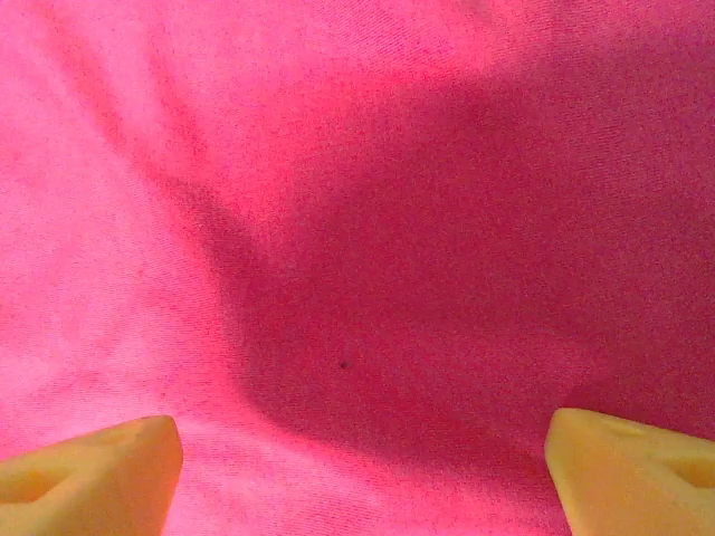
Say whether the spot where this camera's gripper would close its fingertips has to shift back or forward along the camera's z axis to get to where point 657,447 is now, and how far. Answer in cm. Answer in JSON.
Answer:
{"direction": "back", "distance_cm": 2.1}

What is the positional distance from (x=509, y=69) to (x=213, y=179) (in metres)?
0.079

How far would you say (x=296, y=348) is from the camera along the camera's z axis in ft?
0.364

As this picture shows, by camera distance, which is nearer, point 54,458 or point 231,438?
point 54,458

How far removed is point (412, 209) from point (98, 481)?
0.079 metres

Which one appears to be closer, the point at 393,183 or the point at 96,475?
the point at 96,475

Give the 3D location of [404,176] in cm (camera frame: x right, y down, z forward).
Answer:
(1.1, -2.2, 10.4)

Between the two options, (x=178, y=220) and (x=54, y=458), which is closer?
(x=54, y=458)

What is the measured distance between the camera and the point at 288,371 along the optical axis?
111 mm

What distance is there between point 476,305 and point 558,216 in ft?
0.086

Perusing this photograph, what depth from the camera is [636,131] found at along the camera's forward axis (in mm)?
90

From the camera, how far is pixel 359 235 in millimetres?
107

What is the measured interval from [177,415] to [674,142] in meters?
0.137

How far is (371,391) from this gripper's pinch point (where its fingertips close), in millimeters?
13

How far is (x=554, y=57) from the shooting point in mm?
95

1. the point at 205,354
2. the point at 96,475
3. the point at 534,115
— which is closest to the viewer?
the point at 96,475

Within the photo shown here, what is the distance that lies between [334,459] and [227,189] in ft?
0.247

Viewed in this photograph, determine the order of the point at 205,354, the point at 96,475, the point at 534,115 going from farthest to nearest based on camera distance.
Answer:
the point at 205,354, the point at 534,115, the point at 96,475

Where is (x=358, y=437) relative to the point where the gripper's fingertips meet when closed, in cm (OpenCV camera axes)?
(-0.2, 0.6, 1.3)

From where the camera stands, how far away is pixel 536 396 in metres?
0.094

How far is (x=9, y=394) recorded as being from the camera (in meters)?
0.138

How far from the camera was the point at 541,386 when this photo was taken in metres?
0.094

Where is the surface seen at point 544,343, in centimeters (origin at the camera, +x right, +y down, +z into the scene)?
(4.0, 1.6, 9.4)

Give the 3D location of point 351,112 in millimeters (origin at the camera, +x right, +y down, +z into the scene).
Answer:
(-2, -39, 109)

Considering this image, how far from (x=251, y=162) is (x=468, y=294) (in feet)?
0.216

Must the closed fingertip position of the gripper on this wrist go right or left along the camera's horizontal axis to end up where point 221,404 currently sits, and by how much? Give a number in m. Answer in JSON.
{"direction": "left", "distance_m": 0.038}

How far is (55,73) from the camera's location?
13.4 centimetres
